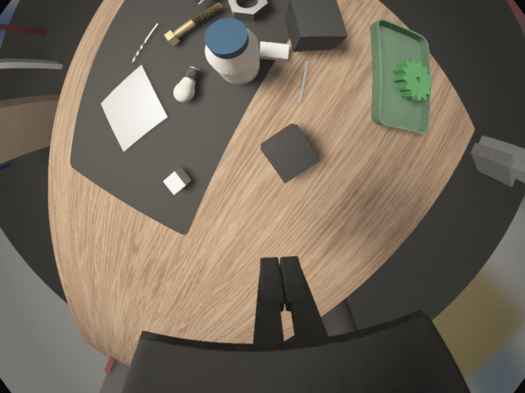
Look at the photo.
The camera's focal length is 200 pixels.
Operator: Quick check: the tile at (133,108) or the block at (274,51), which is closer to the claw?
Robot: The block.
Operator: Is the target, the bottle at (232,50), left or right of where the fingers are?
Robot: Left.
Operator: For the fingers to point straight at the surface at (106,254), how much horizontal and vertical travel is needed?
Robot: Left: 31.0 cm / down: 14.8 cm.
